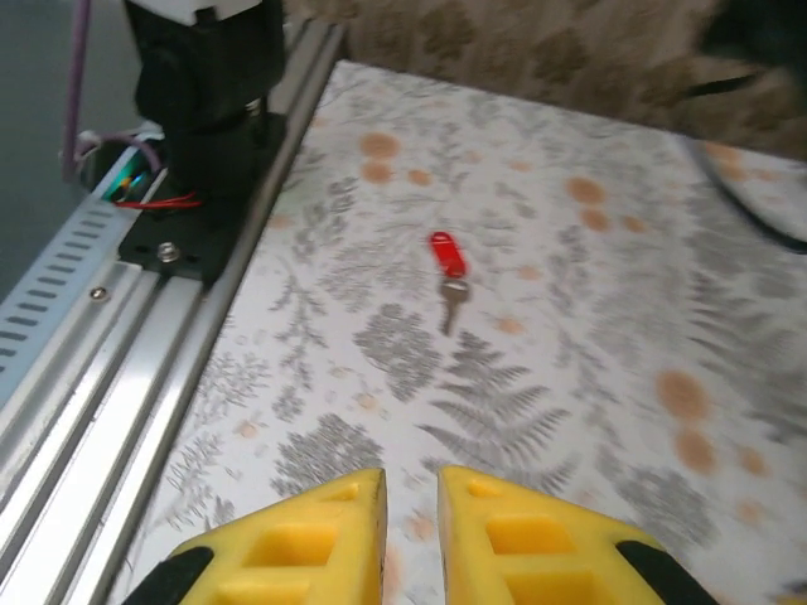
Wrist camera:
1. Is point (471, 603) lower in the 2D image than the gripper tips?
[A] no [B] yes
B
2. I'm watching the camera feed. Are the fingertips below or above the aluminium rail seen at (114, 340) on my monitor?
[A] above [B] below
B
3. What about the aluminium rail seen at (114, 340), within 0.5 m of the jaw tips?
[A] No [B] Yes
B
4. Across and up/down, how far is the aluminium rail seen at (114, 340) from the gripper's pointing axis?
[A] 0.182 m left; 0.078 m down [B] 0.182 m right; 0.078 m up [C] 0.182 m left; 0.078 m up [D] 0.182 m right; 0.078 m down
A
